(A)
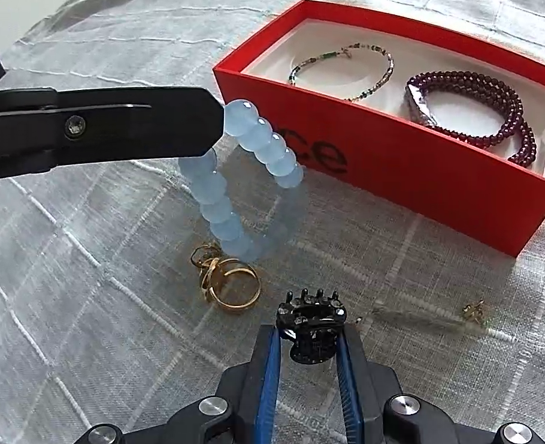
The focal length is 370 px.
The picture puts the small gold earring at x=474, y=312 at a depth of 14.3cm.
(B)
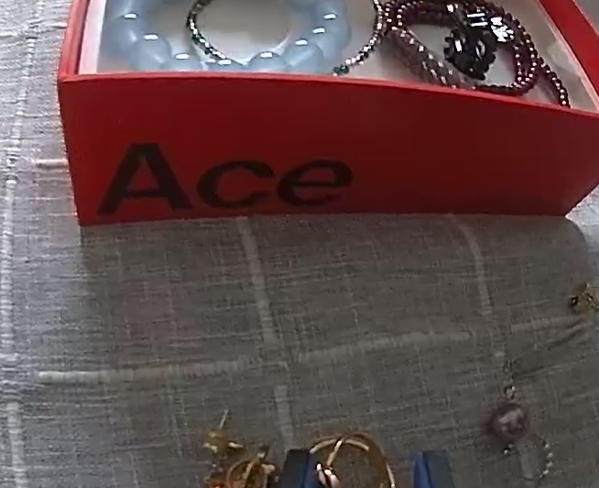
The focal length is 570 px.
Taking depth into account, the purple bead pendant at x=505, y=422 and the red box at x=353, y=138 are 9.2cm apart.
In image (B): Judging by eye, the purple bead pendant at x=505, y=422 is 15.0cm from the camera.
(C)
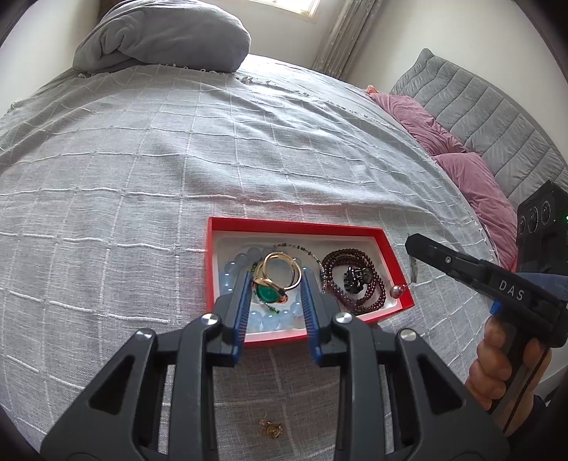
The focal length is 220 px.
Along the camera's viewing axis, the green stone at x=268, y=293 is 14.8cm out.
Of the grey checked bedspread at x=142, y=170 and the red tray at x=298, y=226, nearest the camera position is the red tray.
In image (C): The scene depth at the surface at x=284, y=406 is 13.0cm.
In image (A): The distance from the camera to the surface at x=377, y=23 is 19.9cm.
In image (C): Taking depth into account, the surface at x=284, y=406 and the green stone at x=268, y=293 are 10.1cm apart.
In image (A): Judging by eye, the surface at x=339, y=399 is 14.1cm from the camera.
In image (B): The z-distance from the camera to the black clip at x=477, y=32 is 17.0cm.
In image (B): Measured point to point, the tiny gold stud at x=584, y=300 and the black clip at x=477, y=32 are 10.1cm apart.
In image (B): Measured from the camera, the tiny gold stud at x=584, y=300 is 18.3cm away.
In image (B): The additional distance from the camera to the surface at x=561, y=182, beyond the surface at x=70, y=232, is 2.6cm.
